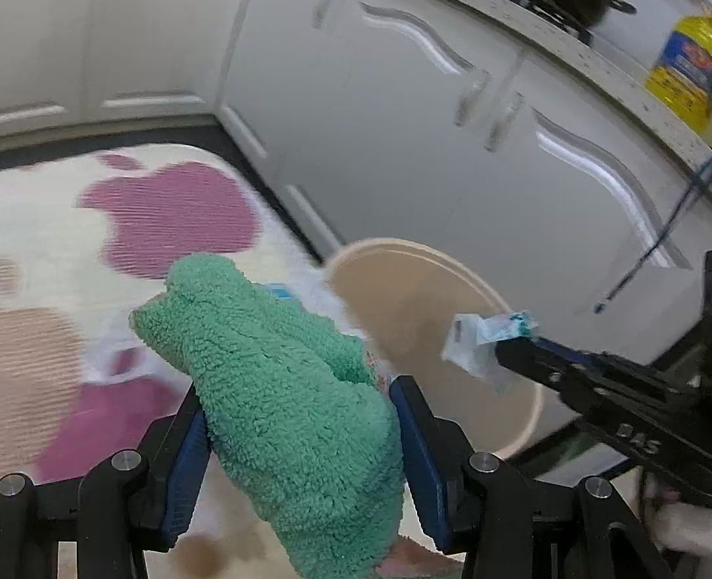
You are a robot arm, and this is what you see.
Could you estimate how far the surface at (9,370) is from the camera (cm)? 14.4
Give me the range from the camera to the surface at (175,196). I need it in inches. 10.7
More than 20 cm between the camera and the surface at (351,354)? no
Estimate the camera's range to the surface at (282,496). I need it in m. 0.089
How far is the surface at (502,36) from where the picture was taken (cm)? 51.8
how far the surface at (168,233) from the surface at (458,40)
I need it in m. 0.589
